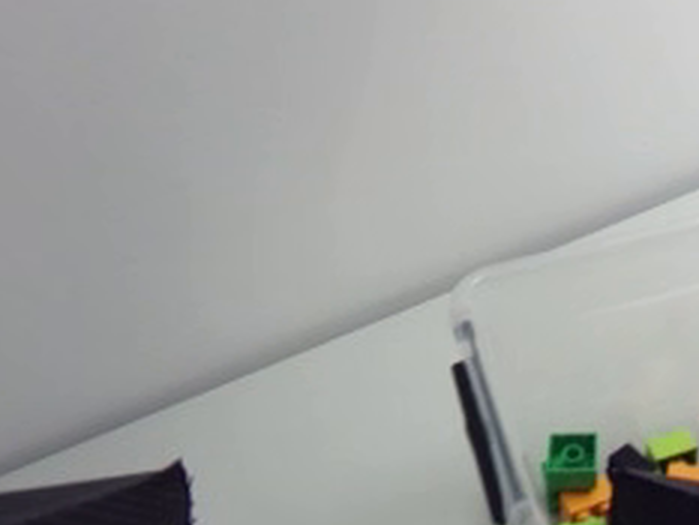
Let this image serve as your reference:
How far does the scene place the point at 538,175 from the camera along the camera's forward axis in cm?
64.4

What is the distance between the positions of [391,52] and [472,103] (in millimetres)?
92

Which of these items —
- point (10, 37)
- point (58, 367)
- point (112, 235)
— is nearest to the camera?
point (10, 37)

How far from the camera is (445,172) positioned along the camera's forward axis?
2.014 feet

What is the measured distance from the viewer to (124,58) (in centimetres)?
48.4

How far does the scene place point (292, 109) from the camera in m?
0.545

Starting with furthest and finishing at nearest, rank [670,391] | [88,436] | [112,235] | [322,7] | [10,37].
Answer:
[88,436] > [112,235] > [322,7] > [10,37] > [670,391]

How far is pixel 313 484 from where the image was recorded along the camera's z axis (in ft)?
1.627

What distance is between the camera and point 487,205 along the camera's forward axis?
25.32 inches

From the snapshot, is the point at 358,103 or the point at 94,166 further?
the point at 358,103

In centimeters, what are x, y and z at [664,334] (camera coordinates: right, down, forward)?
(19.1, 4.2, 38.1)

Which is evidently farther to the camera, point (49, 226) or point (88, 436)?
point (88, 436)

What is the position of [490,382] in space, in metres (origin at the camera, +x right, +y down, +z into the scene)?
(0.064, 0.054, 0.301)

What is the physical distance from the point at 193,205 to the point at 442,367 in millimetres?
250

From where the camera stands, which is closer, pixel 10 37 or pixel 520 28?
pixel 10 37

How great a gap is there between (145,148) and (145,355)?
0.196 m

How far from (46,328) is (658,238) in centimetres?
49.4

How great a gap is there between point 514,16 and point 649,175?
0.253 metres

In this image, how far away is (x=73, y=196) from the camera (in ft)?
1.704

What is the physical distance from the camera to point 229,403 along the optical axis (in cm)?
60.0

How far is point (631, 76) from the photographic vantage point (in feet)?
2.041

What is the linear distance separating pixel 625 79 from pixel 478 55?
0.556 ft

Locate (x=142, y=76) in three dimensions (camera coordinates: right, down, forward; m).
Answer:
(-0.160, -0.144, 0.494)
